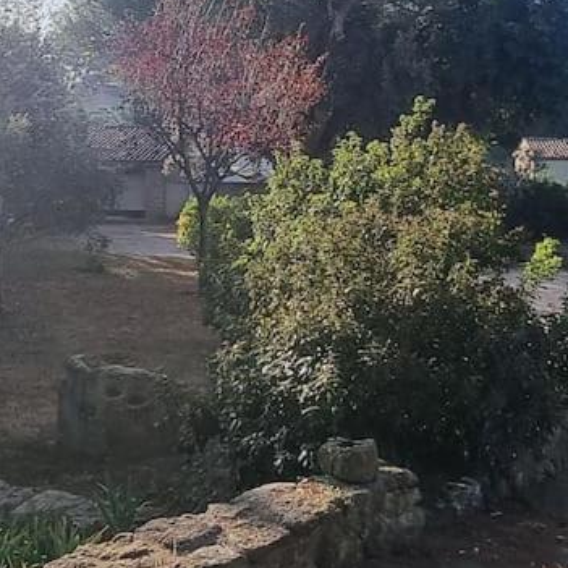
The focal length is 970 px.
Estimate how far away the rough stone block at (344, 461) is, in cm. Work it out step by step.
Edge pixels: (316, 461), (381, 461)
Actual size ≈ 30.6 cm
Size in the image = 381 - 316 = 65 px
Distance from the camera = focal length * actual size / size in the image = 970 * 30.6 / 65 = 456.6 cm
